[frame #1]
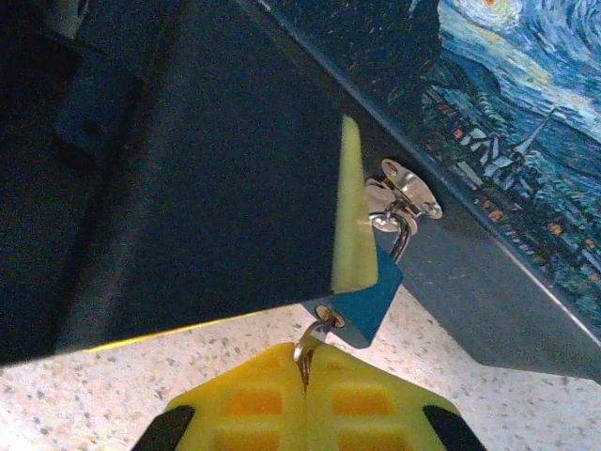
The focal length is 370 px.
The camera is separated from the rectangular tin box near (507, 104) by 11 centimeters.
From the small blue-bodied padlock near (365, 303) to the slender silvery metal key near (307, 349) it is 2 centimeters.
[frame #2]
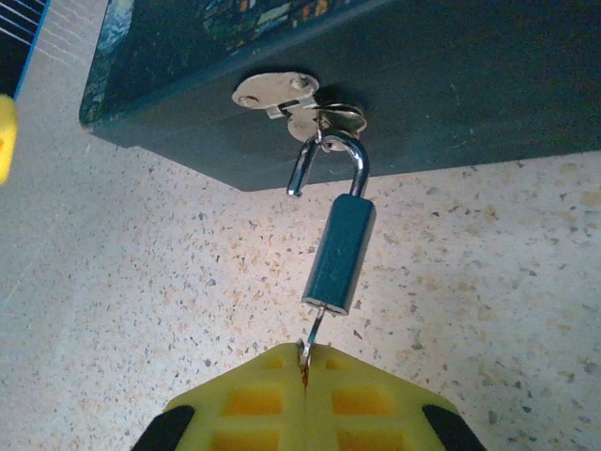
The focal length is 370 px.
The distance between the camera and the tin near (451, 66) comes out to 7 centimeters.
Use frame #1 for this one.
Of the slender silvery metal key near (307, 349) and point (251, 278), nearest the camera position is point (251, 278).
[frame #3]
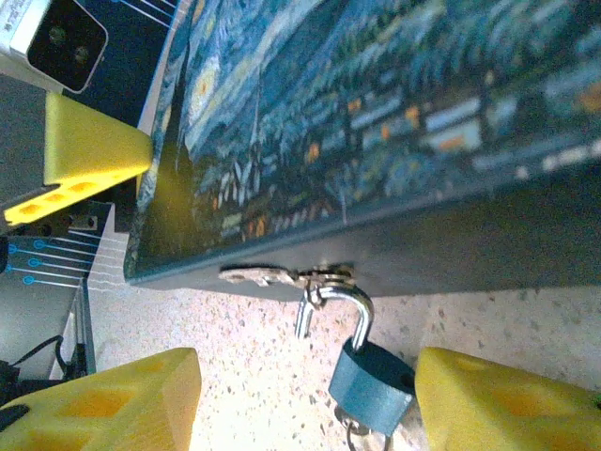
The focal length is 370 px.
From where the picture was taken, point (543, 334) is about 9 centimeters away.
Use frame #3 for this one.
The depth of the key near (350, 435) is 13 centimeters.
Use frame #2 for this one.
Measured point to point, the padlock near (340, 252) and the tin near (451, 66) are 4 centimeters apart.
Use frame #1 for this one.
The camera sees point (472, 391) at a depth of 16 centimeters.
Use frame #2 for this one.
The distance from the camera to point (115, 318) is 22 centimeters.
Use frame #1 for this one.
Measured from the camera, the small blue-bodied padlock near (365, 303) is 9 centimeters away.
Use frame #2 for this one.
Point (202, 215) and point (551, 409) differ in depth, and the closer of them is point (551, 409).
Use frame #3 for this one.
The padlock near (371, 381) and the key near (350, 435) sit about 4 centimeters from each other.
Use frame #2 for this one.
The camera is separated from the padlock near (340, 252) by 8 centimeters.
